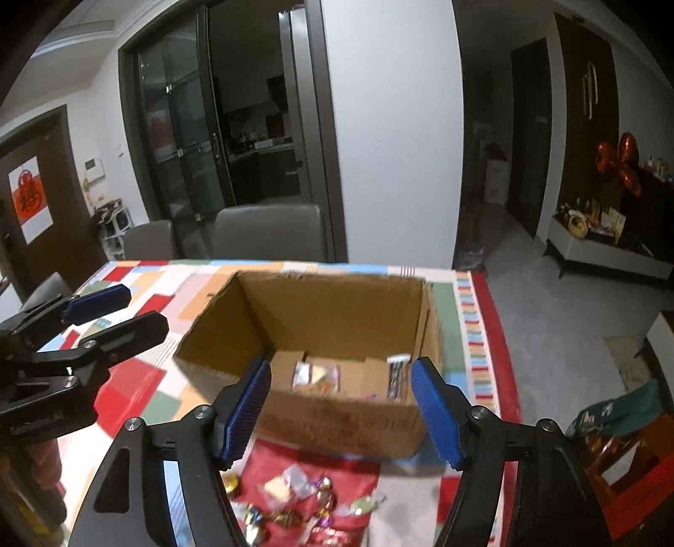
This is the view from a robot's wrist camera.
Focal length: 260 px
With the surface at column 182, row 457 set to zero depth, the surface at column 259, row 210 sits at 618 millimetres.
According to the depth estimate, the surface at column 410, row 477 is 227 millimetres from the camera.
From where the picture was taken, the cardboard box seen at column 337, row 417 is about 181 millimetres away.
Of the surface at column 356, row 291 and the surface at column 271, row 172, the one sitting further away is the surface at column 271, row 172.
